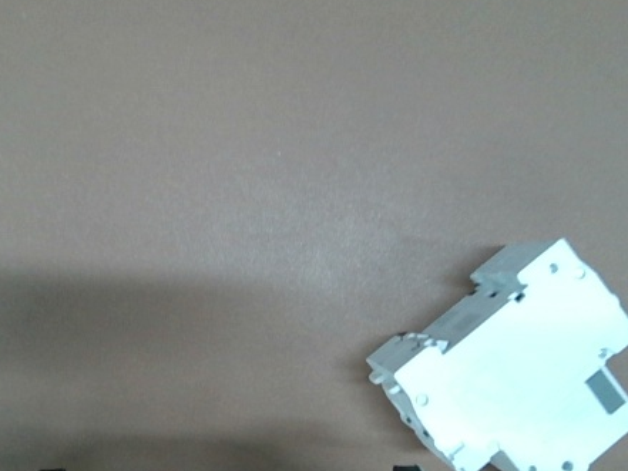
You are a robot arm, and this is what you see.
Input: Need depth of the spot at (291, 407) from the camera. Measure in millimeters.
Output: The camera is 200mm from the spot at (291, 407).
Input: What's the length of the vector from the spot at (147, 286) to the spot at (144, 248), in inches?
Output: That's roughly 0.6in.
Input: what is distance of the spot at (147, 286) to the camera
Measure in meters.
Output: Roughly 0.195m.
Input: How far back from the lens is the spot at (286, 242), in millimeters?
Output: 205mm or so.
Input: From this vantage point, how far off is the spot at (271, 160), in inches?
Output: 8.1in or so.
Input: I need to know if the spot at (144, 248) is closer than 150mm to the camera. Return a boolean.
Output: False
